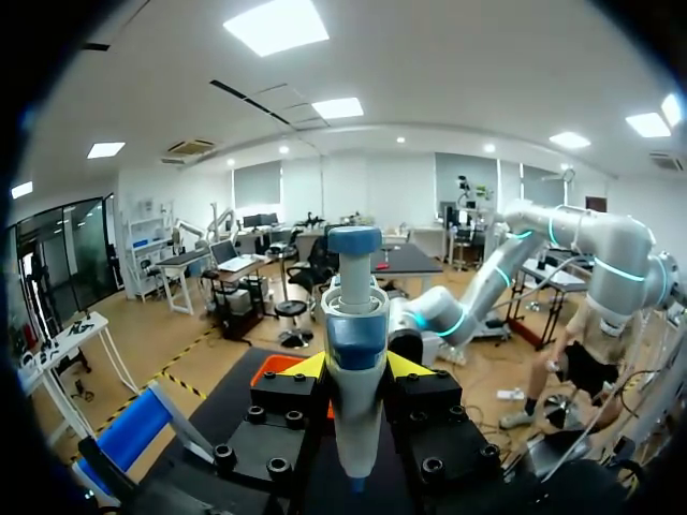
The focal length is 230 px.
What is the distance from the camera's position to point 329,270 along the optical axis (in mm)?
2710

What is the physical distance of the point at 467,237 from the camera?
4.281 metres

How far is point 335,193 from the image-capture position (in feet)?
16.373

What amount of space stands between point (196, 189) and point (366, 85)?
15.216 feet

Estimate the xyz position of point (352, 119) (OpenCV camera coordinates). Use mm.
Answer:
(-36, -2286, 2959)

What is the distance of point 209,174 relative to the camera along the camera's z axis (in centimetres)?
464.2

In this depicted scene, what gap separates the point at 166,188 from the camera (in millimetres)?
3405

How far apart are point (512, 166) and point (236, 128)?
5.866 meters

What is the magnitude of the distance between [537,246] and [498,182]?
5.277 m

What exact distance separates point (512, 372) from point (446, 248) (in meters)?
3.639

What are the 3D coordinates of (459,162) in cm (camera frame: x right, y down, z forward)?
(241.9, -245.3, 446.0)

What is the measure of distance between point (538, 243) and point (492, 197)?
5.863ft

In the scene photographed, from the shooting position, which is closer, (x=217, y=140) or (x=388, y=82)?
(x=388, y=82)

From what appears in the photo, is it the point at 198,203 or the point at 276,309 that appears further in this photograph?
the point at 198,203

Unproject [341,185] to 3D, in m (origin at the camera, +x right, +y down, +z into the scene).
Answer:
(-0.295, -1.892, 4.915)

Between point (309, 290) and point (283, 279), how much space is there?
72.1cm

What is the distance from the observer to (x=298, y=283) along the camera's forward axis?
2345 mm

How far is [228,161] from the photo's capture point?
4.252 meters

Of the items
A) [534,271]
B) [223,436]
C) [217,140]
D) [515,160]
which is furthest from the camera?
[515,160]

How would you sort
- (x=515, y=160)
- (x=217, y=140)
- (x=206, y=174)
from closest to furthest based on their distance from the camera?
(x=217, y=140), (x=515, y=160), (x=206, y=174)

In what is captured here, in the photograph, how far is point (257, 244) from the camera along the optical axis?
498.0 centimetres

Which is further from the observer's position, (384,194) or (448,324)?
(384,194)

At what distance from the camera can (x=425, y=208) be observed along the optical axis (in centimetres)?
486.4
